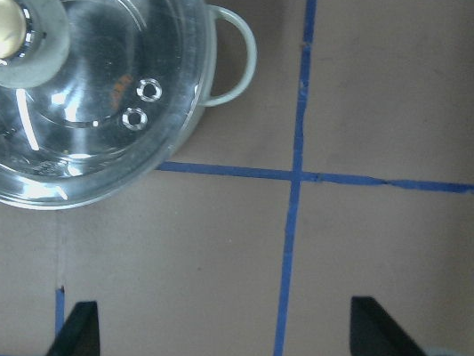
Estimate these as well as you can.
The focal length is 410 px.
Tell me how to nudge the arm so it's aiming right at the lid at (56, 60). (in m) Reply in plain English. Getting the TCP in line with the lid at (56, 60) takes 0.098 m left and 0.111 m up.
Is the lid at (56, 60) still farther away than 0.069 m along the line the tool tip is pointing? yes
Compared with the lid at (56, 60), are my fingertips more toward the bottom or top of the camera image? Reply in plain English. The fingertips are nearer the bottom of the camera image than the lid at (56, 60).
